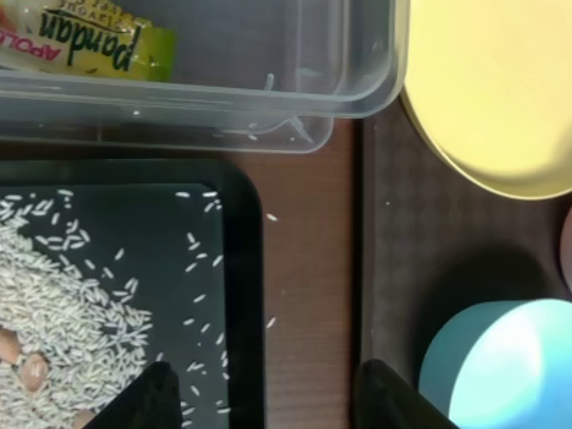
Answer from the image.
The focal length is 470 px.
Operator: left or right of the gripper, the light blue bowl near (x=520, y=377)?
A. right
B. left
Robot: A. right
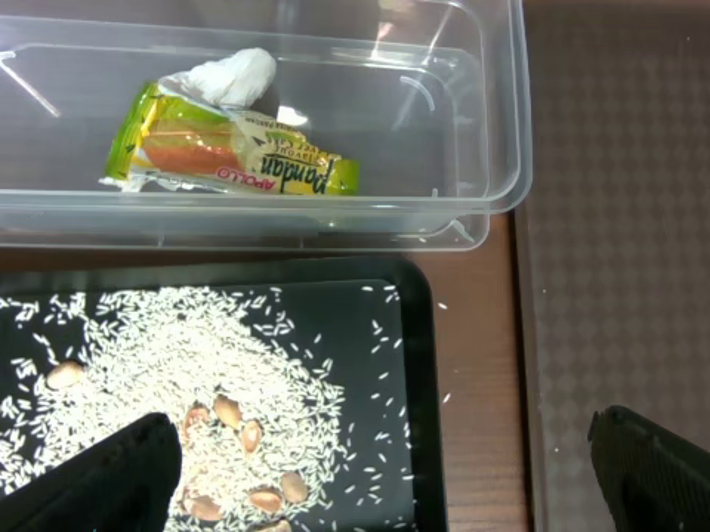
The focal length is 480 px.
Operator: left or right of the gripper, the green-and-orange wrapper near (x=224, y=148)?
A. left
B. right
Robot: A. left
